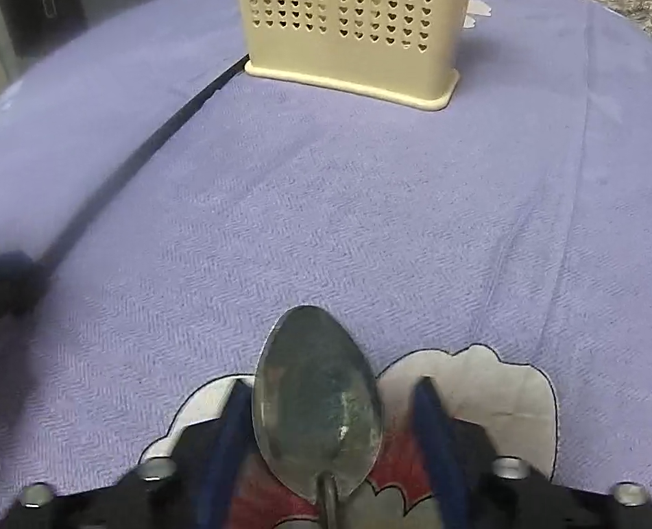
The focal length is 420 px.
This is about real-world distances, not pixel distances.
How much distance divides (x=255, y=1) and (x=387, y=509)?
10.17 inches

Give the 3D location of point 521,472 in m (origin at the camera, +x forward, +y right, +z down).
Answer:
(0.074, 0.041, 0.043)

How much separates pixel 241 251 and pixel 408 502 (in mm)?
109

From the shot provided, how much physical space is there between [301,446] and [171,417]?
1.83 inches

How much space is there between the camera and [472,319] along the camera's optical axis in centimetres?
14.2

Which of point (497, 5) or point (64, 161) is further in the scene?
point (497, 5)

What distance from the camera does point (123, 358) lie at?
13.5 centimetres

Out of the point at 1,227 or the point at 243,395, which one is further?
the point at 1,227

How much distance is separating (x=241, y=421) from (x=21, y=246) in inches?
5.93

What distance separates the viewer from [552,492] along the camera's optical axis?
66 mm

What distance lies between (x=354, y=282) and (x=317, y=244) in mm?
23

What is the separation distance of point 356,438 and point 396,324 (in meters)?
0.05

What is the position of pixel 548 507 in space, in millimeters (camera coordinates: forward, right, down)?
(62, 42, 46)

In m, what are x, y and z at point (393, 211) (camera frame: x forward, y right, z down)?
(0.174, 0.028, -0.022)

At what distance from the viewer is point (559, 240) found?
16.4 centimetres

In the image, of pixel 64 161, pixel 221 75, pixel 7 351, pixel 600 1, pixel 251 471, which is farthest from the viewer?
pixel 600 1

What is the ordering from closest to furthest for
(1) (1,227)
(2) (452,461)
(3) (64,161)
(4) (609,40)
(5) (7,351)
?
1. (2) (452,461)
2. (5) (7,351)
3. (1) (1,227)
4. (3) (64,161)
5. (4) (609,40)

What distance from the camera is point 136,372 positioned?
5.16 inches

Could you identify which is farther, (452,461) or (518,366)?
(518,366)

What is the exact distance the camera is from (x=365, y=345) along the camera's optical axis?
137mm

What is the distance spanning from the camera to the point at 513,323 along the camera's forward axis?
0.14m

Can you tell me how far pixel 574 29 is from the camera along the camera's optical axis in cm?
32.9

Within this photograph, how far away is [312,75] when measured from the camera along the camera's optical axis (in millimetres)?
240
